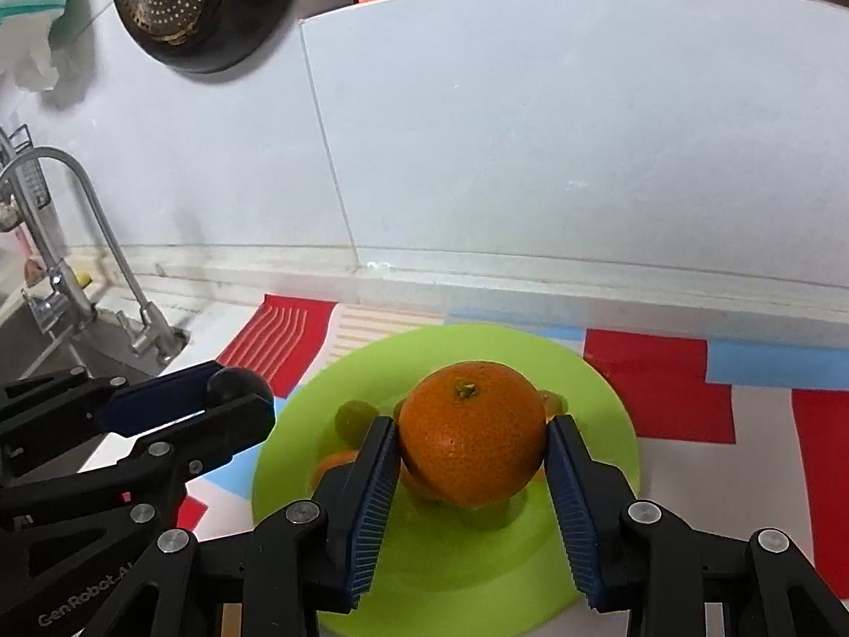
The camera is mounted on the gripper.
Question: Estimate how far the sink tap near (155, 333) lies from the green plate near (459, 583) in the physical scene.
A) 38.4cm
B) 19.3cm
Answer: A)

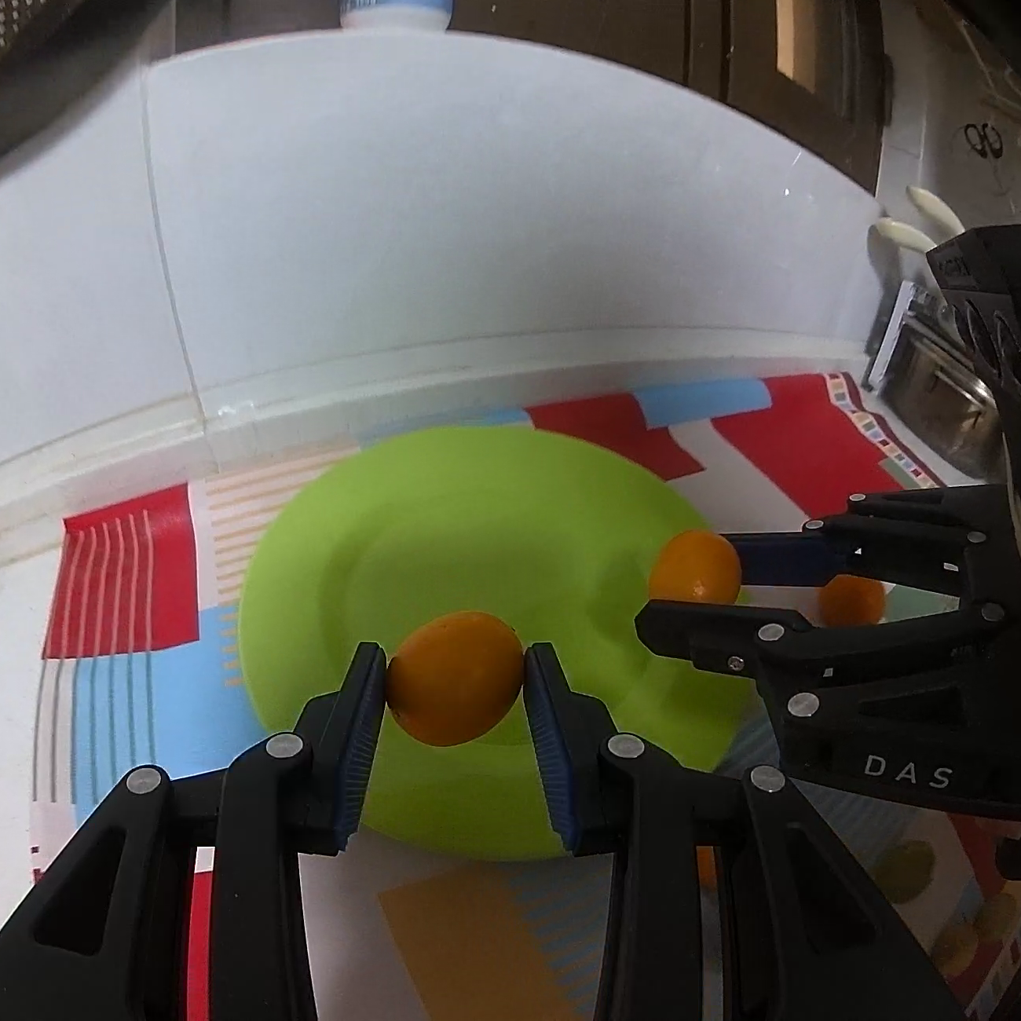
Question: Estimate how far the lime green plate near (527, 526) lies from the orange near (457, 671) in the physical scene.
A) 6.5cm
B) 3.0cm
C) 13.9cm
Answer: C)

